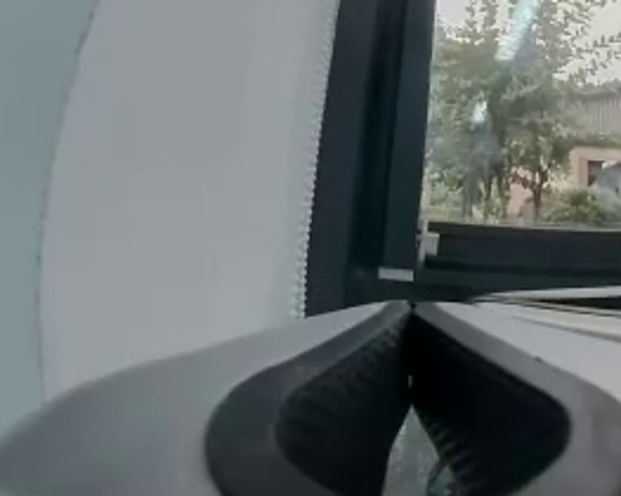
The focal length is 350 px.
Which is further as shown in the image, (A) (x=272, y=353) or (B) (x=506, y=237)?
(B) (x=506, y=237)

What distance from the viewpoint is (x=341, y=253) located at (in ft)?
0.980

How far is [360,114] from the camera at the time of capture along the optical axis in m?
0.283

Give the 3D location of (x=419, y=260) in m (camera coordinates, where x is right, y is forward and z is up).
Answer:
(0.096, 0.319, -0.014)

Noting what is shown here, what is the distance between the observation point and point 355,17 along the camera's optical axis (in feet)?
0.895

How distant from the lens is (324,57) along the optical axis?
26.8 cm

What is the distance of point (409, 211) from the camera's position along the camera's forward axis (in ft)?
1.031

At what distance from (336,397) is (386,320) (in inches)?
1.10

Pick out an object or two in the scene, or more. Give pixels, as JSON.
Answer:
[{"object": "bead chain", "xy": [303, 256]}]

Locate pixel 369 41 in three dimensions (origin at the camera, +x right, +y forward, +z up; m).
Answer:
(0.046, 0.273, 0.179)

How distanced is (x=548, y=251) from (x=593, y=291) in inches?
2.22

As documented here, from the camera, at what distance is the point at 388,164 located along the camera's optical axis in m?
0.317

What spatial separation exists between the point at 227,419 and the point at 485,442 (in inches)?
2.49

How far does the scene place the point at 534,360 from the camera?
0.070 meters

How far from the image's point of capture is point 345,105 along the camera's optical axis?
11.18 inches

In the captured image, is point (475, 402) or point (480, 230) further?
point (480, 230)

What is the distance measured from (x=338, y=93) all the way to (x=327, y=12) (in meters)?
0.070
